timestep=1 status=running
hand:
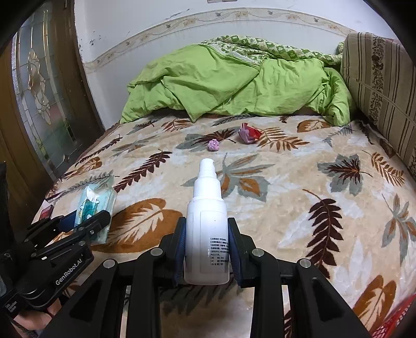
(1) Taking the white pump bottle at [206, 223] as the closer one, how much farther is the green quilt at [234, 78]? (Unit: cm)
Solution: 41.0 centimeters
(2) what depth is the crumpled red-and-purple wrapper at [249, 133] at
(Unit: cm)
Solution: 35.4 centimeters
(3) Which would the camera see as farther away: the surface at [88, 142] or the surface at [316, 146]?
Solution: the surface at [88, 142]
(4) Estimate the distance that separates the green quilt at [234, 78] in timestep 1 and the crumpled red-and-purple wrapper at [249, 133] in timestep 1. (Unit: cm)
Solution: 31.2 centimeters
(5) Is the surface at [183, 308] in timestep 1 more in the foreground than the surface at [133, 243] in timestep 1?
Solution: yes
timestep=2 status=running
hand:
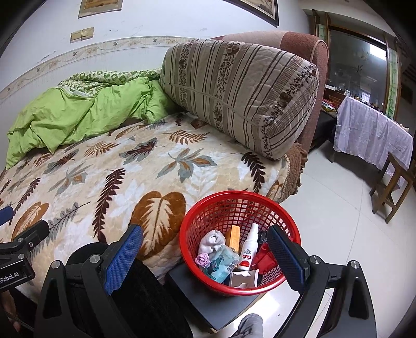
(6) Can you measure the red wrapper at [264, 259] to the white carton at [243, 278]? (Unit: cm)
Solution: 5.1 centimeters
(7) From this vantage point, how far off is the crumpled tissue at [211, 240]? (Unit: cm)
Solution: 30.0 centimeters
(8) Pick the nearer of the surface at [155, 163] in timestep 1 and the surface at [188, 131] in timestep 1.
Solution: the surface at [155, 163] in timestep 1
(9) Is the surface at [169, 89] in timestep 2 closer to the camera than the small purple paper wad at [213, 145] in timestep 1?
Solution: no
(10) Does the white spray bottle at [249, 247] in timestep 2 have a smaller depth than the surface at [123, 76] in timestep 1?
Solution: yes
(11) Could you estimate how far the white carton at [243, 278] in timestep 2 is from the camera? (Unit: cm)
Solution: 23.2 centimeters
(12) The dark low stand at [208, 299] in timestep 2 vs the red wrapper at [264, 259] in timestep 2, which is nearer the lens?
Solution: the red wrapper
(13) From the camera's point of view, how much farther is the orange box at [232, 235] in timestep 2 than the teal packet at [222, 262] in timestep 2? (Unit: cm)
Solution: 7.1 centimeters
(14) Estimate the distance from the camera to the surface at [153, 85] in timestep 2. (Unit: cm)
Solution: 74.5 centimeters
